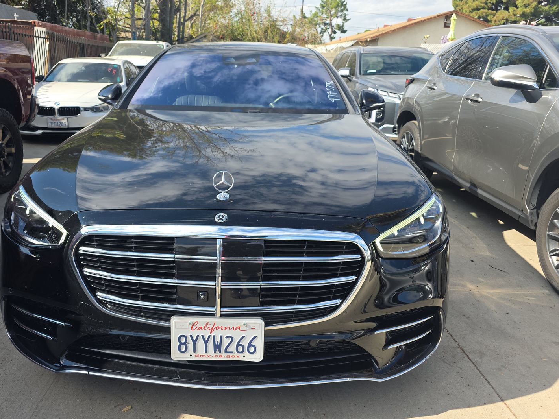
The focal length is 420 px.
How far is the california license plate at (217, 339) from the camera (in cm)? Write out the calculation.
Endpoints: (170, 338), (263, 339)
Actual size ≈ 31.0 cm
Apparent size = √((263 − 170)² + (339 − 338)²) = 93 px
Distance = focal length × actual size ÷ apparent size = 420 × 31.0 ÷ 93 = 140.0 cm
